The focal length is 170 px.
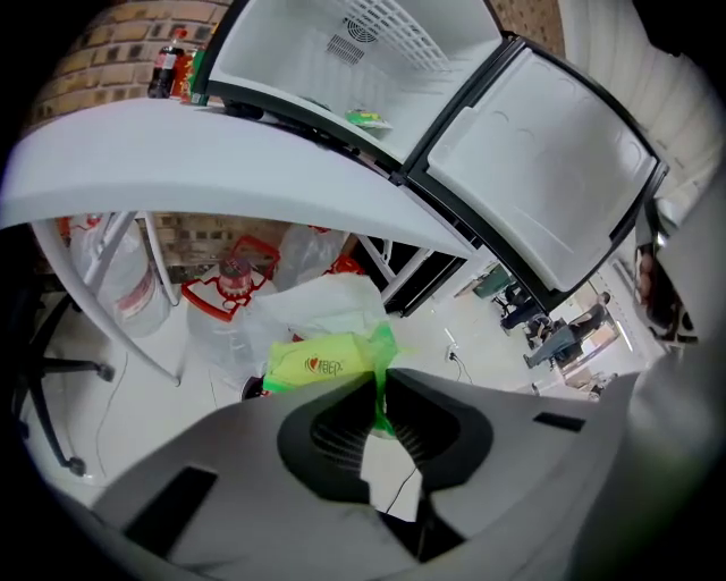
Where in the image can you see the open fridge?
[363,62]

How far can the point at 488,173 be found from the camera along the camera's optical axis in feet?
0.76

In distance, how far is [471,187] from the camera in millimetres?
252

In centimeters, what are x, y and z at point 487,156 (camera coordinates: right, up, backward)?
(19.8, 22.7, -22.4)

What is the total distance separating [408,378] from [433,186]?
322mm

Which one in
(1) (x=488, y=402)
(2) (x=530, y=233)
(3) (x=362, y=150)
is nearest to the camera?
(1) (x=488, y=402)

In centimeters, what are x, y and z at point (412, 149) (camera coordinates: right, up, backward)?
(7.8, 27.7, -29.0)

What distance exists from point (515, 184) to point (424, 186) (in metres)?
0.16

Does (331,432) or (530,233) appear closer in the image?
(331,432)

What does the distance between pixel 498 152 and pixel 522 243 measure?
0.16 metres

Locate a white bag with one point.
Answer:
[323, 304]

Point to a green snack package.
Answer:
(323,363)

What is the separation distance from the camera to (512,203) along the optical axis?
22.3 cm

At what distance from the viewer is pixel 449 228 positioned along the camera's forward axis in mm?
299

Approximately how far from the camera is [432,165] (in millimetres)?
265

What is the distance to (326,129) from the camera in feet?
0.71

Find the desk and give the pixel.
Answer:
(217,169)

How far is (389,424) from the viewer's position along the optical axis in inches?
3.75

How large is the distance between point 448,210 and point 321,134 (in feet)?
0.85

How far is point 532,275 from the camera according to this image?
9.29 inches

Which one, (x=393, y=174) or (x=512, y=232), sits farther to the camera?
(x=393, y=174)
